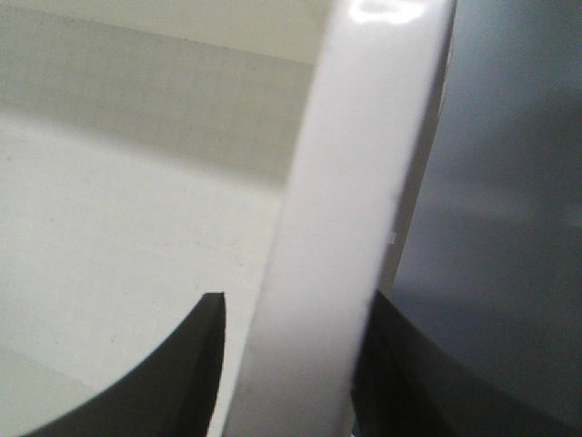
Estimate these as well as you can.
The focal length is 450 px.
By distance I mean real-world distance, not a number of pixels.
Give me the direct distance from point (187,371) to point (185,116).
About 255 millimetres.
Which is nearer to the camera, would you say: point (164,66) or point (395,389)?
It looks like point (395,389) is nearer.
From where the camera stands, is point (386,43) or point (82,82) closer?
point (386,43)
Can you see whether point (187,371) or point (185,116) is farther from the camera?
Point (185,116) is deeper.
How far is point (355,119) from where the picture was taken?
Somewhere near 76 millimetres.
